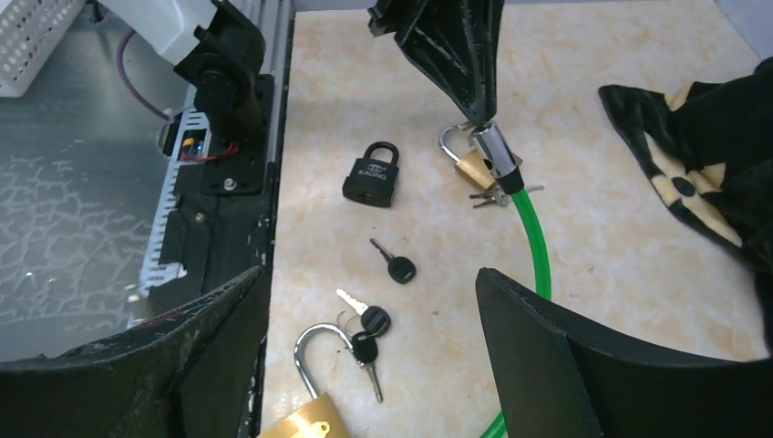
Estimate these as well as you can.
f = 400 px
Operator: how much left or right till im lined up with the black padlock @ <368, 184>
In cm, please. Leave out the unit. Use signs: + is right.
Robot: -1.5
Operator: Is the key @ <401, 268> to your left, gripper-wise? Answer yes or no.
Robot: No.
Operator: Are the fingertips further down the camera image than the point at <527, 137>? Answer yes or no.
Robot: Yes.
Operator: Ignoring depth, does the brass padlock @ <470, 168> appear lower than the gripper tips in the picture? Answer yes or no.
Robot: No.
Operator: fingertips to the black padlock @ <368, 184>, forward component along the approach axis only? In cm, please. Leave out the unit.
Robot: 23.1
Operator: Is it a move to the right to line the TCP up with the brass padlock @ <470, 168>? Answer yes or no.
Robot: Yes.
